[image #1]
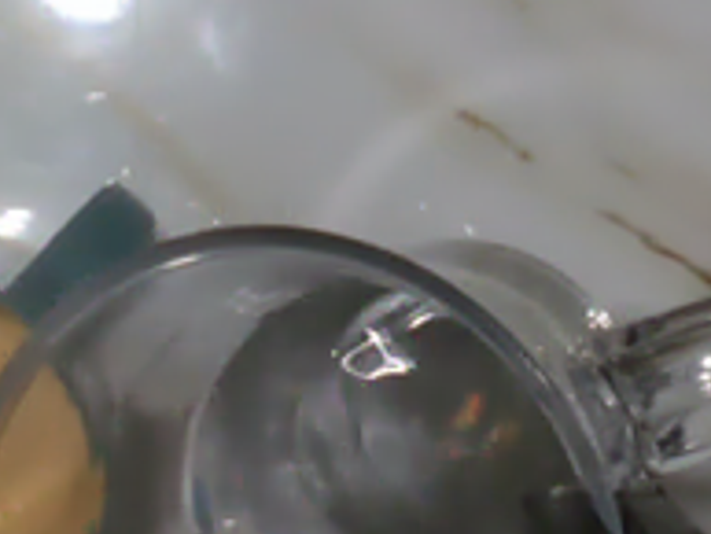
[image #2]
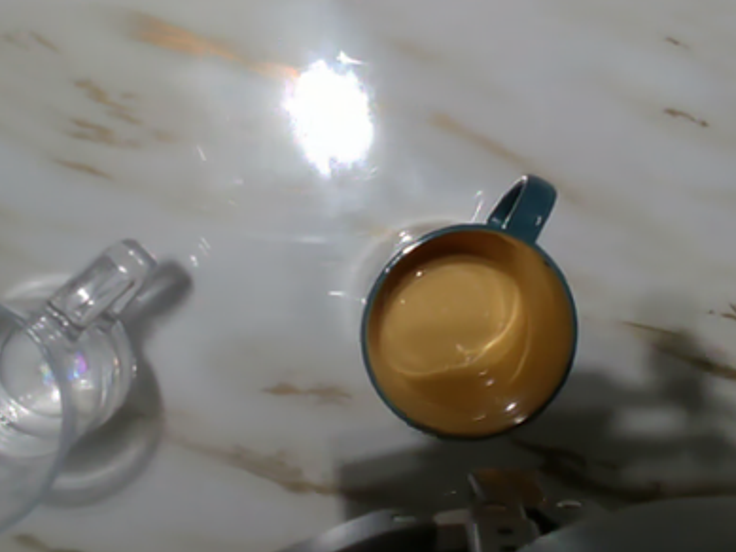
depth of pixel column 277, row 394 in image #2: 428 mm.
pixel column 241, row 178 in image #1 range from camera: 409 mm.
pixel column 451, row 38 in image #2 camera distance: 419 mm.
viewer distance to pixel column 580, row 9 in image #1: 417 mm.
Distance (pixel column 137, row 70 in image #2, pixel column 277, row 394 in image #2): 173 mm.
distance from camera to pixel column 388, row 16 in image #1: 411 mm.
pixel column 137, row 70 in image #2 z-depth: 418 mm.
